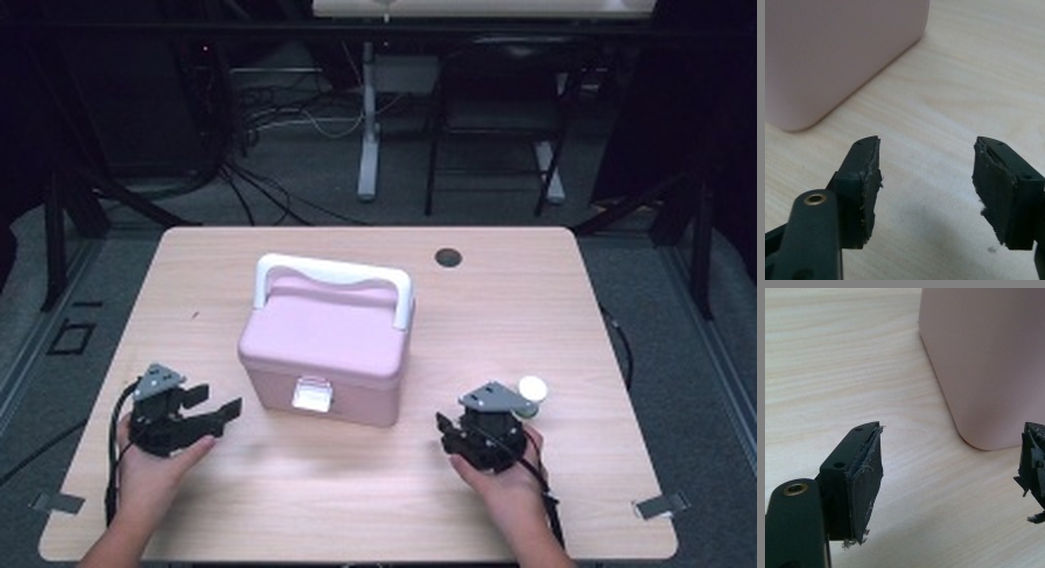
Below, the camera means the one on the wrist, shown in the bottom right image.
The camera sees the spot at pixel x=780, y=299 at a depth of 0.245 m.
The distance between the lens and the spot at pixel x=963, y=420 is 0.161 m.
From where the picture was taken, the spot at pixel x=866, y=497 is about 0.082 m away.
The spot at pixel x=866, y=497 and the spot at pixel x=933, y=362 sit about 0.145 m from each other.
The distance of the spot at pixel x=970, y=444 from the spot at pixel x=780, y=299 is about 0.220 m.
The distance from the spot at pixel x=903, y=317 to the spot at pixel x=814, y=341 is 0.087 m.
The estimated depth of the spot at pixel x=903, y=317 from the camera is 0.247 m.
From the lens, the spot at pixel x=970, y=444 is about 0.166 m away.
